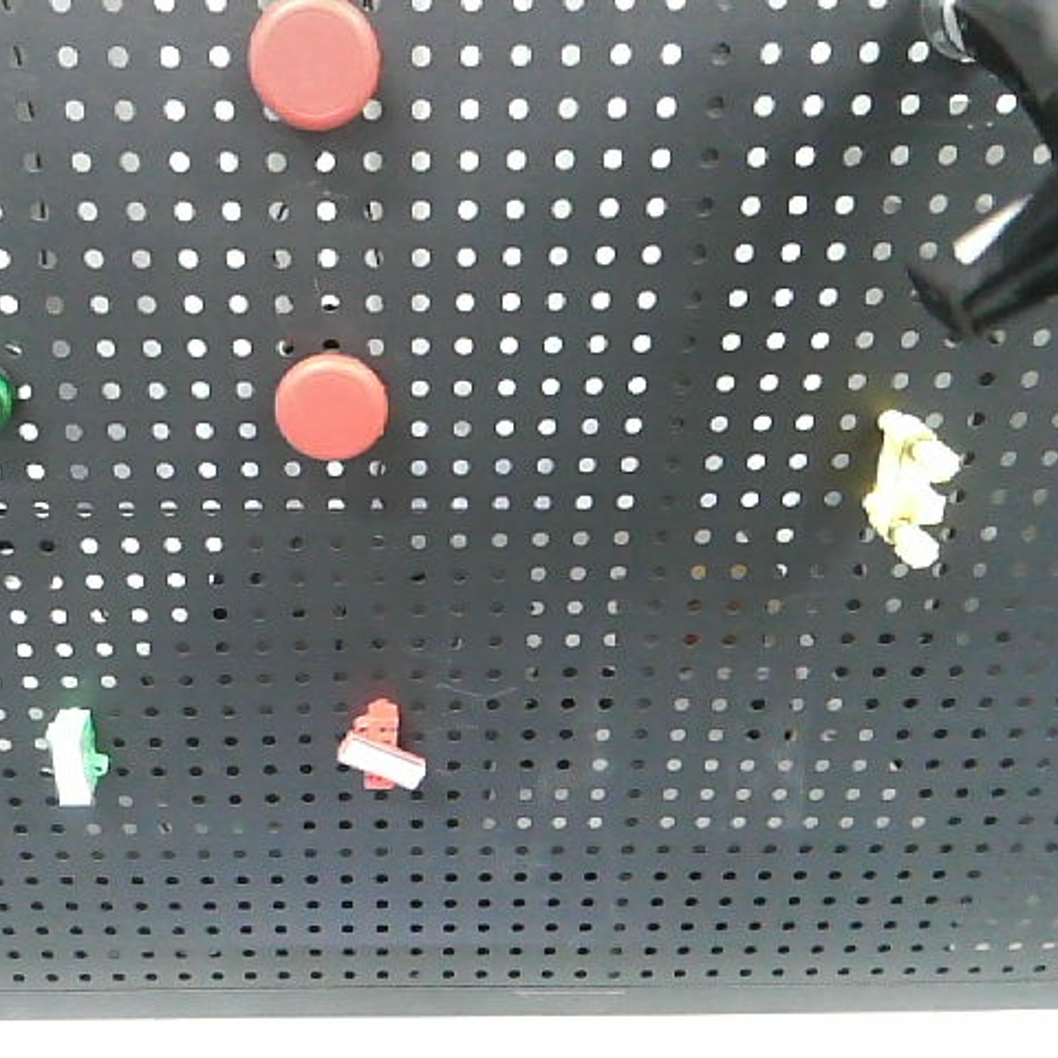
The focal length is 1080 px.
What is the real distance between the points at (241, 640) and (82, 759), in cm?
8.2
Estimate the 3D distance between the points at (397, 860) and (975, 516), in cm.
28.2
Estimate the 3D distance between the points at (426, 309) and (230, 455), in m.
0.090
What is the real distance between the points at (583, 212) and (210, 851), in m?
0.317
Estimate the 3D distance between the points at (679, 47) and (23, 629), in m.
0.321
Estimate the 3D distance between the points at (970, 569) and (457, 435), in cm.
21.4
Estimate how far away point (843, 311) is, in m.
0.385
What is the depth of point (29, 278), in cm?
37.2
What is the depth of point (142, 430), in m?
0.395
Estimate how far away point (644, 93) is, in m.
0.350
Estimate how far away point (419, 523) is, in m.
0.416
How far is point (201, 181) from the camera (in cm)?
35.8
